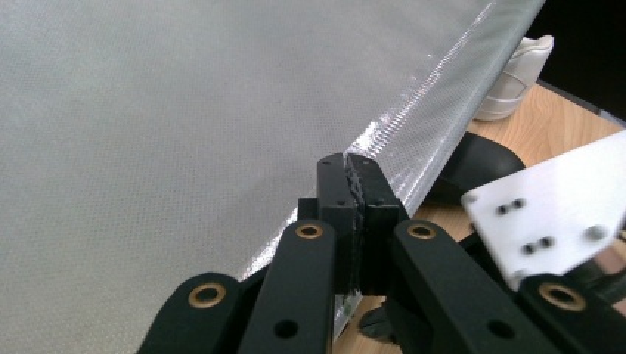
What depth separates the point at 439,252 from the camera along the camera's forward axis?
0.221ft

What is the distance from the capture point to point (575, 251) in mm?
131

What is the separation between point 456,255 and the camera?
2.59 inches

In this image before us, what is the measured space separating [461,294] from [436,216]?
0.961 feet

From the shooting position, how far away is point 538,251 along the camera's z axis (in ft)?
0.45

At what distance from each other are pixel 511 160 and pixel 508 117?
0.12 meters

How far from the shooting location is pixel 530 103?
17.33 inches

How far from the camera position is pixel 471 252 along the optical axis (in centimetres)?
20.6

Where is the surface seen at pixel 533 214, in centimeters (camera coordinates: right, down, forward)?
(10.0, 1.7, 14.4)

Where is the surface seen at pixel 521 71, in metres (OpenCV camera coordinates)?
(0.230, -0.116, 0.350)

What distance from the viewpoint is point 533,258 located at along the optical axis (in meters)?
0.14

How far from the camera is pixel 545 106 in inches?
17.37

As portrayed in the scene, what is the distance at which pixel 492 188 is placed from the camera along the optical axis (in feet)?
0.52

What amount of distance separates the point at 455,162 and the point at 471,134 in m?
0.05

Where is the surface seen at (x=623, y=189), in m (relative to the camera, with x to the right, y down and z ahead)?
(0.133, 0.005, 0.136)
